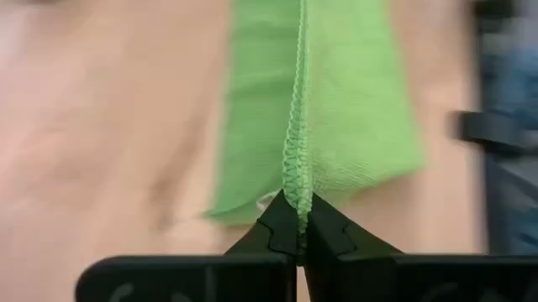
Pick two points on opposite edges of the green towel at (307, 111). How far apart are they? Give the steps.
True size ~ 15.8 cm
Edges: (227, 103), (412, 123)
Size in the image = sqrt((412 - 227)**2 + (123 - 103)**2) = 186 px
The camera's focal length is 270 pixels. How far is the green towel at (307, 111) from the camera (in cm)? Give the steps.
Depth = focal length * true size / size in the image = 270 * 15.8 / 186 = 22.9 cm
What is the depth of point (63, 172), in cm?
20.7
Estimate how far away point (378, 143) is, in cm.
21.5
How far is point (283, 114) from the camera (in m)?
0.23
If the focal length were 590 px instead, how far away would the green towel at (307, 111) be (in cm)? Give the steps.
Depth = focal length * true size / size in the image = 590 * 15.8 / 186 = 50.1 cm
